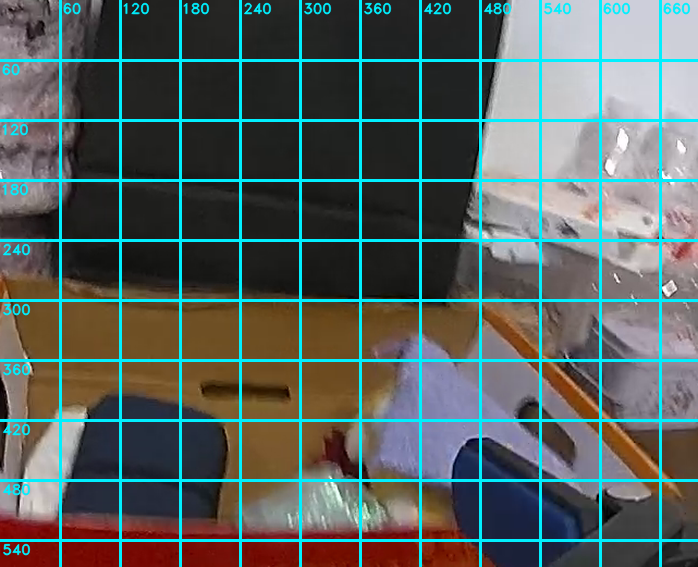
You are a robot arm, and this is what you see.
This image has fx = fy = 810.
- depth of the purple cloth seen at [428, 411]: 36.7 centimetres
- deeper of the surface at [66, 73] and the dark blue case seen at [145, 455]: the surface at [66, 73]
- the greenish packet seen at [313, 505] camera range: 33.1 centimetres
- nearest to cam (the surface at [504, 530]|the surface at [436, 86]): the surface at [504, 530]
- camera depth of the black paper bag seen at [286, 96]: 49.3 centimetres
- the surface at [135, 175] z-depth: 49.3 centimetres
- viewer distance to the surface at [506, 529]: 12.5 centimetres
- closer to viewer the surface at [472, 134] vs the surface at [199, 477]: the surface at [199, 477]
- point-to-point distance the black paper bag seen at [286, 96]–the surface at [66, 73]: 13.9 centimetres
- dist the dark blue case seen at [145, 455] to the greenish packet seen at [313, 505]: 8.9 centimetres
